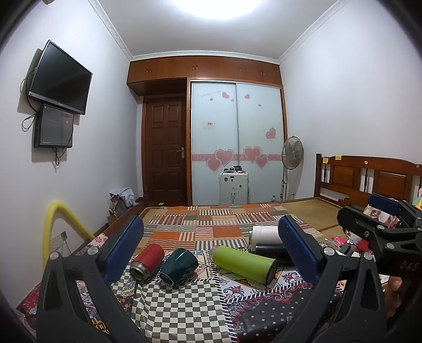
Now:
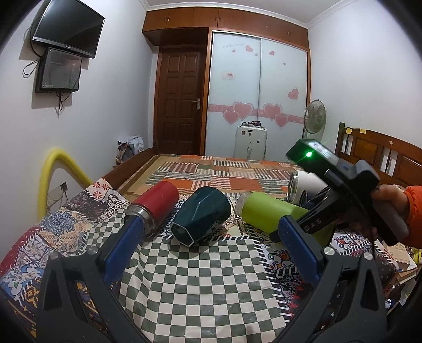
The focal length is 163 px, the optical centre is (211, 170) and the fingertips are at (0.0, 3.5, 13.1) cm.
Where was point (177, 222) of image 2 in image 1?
[163, 272]
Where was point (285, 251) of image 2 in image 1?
[237, 287]
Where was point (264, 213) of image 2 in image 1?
[229, 261]
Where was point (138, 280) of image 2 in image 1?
[142, 304]
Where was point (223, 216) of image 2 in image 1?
[193, 266]
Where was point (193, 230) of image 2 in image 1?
[172, 277]
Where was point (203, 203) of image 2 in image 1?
[178, 260]
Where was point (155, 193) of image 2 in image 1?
[148, 253]
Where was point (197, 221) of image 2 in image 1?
[174, 272]
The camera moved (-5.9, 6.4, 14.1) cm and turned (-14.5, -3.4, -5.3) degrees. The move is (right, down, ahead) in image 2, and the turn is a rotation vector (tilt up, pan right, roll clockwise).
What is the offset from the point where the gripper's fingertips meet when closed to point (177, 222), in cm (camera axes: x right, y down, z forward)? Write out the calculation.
In image 1: (163, 272)
Lens distortion: too large to triangulate
Depth ≈ 20.9 cm
Right of the camera ≈ -4.6 cm
Down from the camera ≈ 7.1 cm
From the fingertips = (right, down, depth) - fingertips = (-4.6, 7.1, 20.9) - (0.0, 3.5, 13.1) = (-4.6, 3.6, 7.8) cm
Between the fingers? no
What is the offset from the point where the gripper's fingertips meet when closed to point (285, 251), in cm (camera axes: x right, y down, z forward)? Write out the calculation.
In image 1: (237, 287)
Lens distortion: too large to triangulate
Depth ≈ 21.3 cm
Right of the camera ≈ 11.8 cm
Down from the camera ≈ 12.8 cm
From the fingertips = (right, down, depth) - fingertips = (11.8, 12.8, 21.3) - (0.0, 3.5, 13.1) = (11.8, 9.3, 8.2) cm
Between the fingers? no
